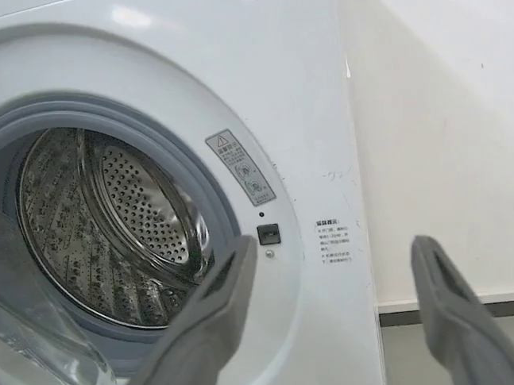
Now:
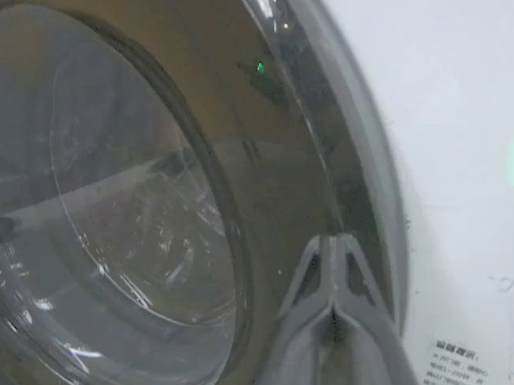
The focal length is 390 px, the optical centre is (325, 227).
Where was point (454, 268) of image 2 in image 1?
[305, 178]
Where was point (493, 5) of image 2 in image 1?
[265, 49]
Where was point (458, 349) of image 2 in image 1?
[328, 221]
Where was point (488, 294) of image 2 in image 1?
[326, 184]
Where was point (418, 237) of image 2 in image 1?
[281, 170]
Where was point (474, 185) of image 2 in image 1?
[294, 132]
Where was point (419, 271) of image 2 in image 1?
[290, 187]
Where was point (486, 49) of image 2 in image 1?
[271, 69]
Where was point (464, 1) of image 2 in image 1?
[252, 51]
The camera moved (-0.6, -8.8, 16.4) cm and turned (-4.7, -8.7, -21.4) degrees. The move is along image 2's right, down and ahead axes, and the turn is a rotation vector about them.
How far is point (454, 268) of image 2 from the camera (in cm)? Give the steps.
Match in image 1: (305, 178)
Lens distortion: small
With the camera's turn undone = (305, 178) rotated by (4.7, 8.7, 21.4) degrees = (389, 152)
Parallax in y = 152 - 268 = -116 px
Pixels from centre = 152 - 227 = -75 px
Depth = (focal length * move down - pixels from centre * move ahead) / parallax = (390 * (-8.8) - (-75) * 16.4) / (-116) = (-3432 - (-1230)) / (-116) = -2202 / (-116) = 19.0 cm
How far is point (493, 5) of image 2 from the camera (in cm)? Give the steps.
Match in image 1: (265, 49)
Lens distortion: too large to triangulate
Estimated depth ≈ 15.1 cm
